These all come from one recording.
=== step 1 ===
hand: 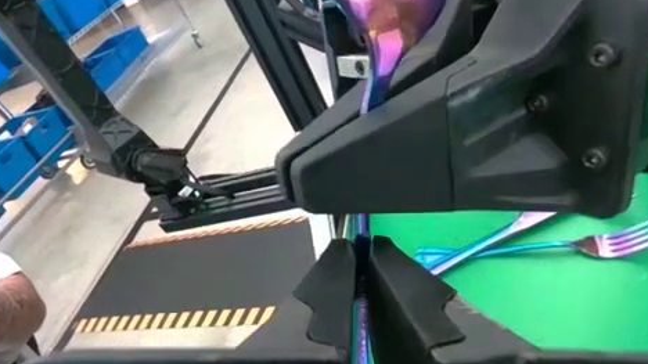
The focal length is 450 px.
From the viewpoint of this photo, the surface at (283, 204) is 0.55 meters away.
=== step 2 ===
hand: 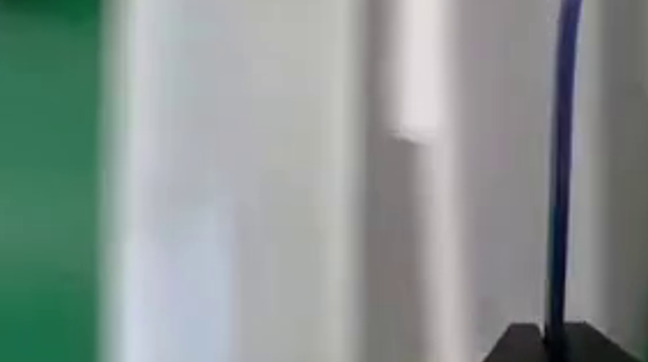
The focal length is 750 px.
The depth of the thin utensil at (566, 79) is 0.14 meters.
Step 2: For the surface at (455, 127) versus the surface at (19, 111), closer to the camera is the surface at (455, 127).
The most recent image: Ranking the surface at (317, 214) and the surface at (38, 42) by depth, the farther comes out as the surface at (38, 42).
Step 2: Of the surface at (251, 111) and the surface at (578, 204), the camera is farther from the surface at (251, 111).
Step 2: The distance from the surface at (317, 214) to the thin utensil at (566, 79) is 0.06 meters.
